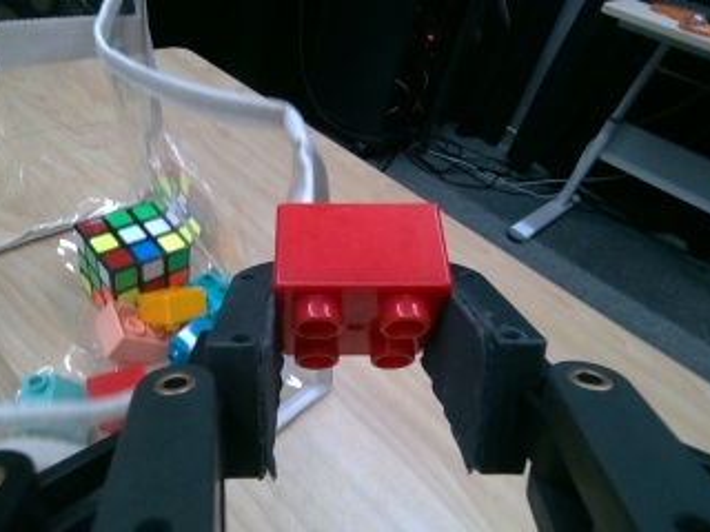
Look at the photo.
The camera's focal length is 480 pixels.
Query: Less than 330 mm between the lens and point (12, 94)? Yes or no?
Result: no
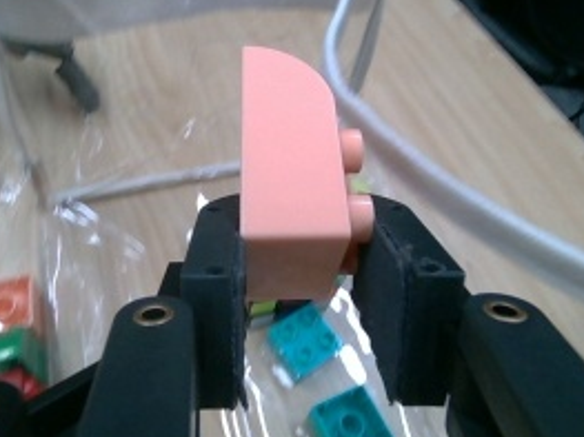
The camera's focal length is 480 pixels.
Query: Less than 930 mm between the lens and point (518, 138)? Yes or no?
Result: yes
